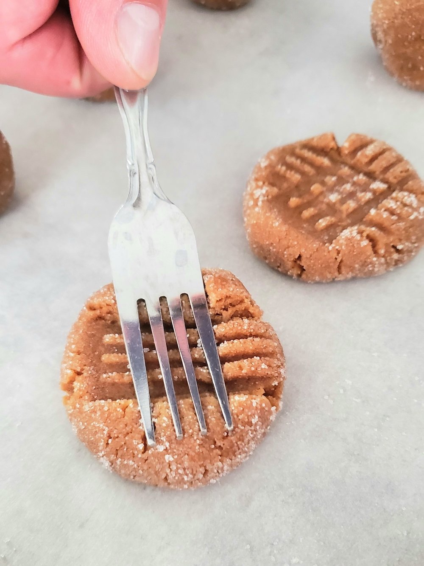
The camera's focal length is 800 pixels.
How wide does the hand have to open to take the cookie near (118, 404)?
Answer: 5.9 cm
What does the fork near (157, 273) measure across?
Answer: 2.3 cm
